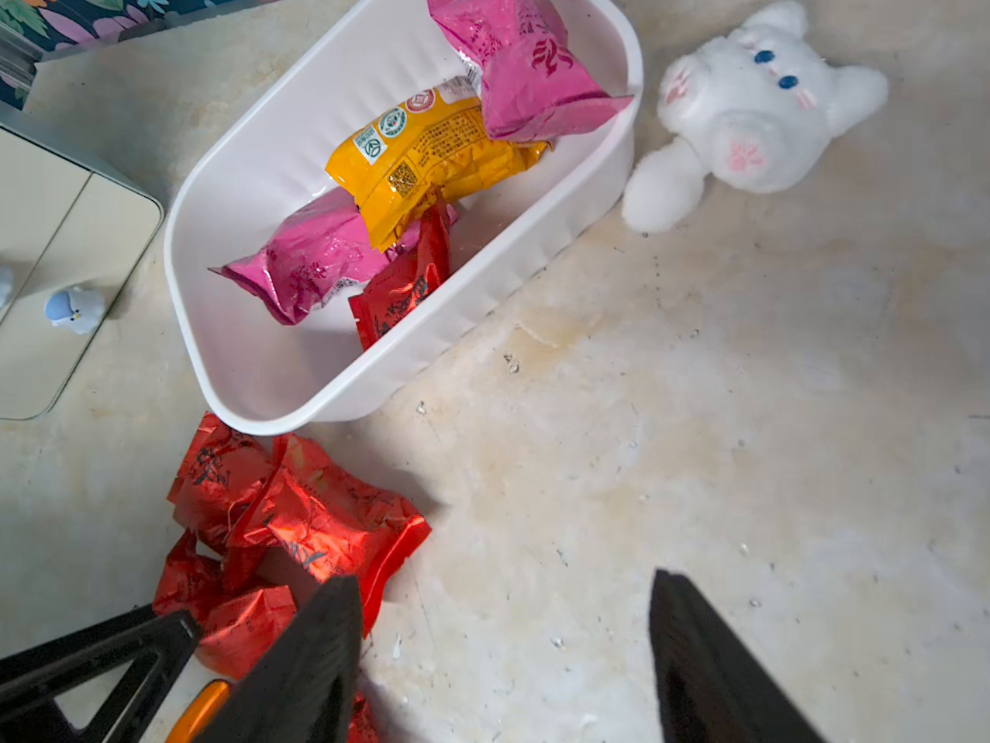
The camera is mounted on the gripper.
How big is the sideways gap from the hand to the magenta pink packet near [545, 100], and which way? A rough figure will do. Right: 2 cm.
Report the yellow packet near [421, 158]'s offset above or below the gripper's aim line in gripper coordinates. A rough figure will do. Up: 4 cm.
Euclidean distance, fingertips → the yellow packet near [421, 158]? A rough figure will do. 19 cm.
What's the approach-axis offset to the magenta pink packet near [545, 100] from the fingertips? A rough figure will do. 14 cm.
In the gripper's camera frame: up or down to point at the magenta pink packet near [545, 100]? Up.
